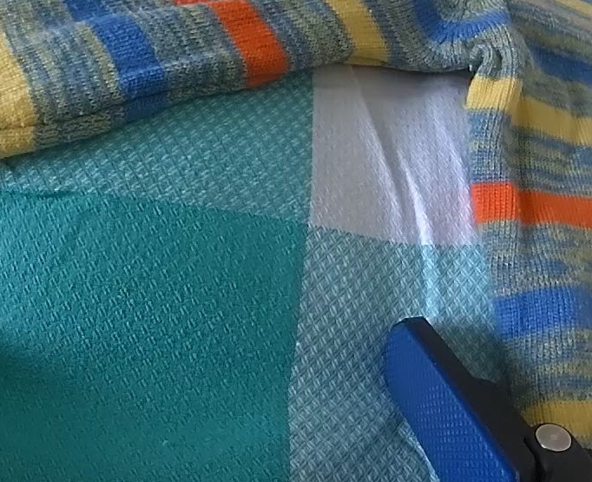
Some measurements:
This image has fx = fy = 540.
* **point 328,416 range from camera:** 3.7 inches
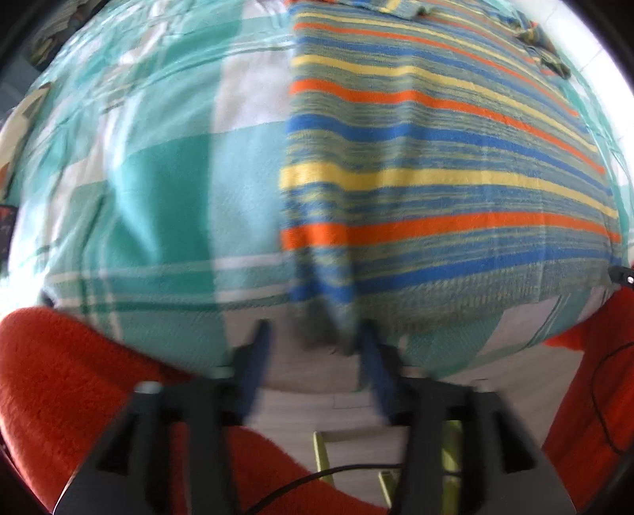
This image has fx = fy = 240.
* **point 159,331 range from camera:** 4.5 inches
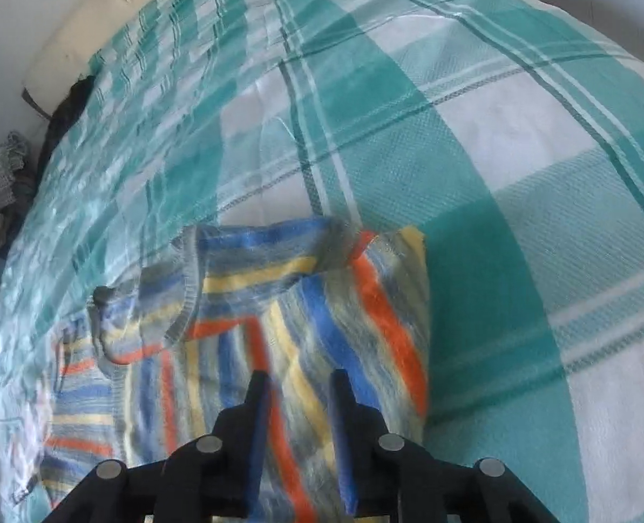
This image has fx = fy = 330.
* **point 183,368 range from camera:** 7.6 inches
